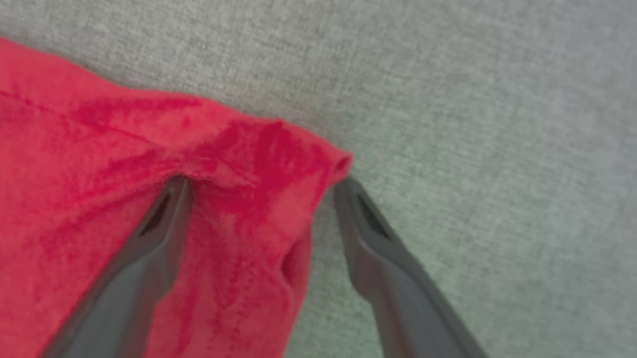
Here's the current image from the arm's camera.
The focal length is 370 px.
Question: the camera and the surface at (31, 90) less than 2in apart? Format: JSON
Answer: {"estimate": false}

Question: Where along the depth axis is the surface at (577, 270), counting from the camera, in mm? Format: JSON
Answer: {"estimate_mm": 128}

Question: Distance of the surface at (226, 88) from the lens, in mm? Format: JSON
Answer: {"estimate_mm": 91}

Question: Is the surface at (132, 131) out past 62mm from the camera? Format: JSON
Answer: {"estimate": true}

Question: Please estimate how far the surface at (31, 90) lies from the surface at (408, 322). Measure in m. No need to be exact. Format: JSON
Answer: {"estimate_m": 0.10}

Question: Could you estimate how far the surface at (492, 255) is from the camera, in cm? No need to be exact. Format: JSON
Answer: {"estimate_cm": 12}

